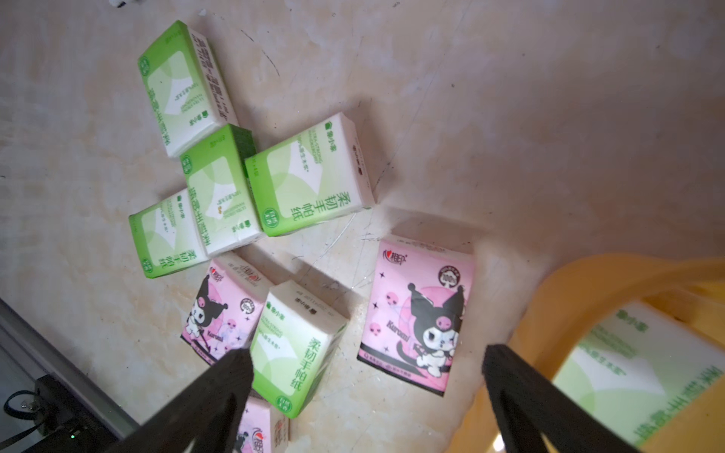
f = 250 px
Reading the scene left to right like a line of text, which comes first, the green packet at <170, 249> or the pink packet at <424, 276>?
The green packet
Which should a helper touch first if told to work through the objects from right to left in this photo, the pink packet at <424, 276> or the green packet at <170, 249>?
The pink packet
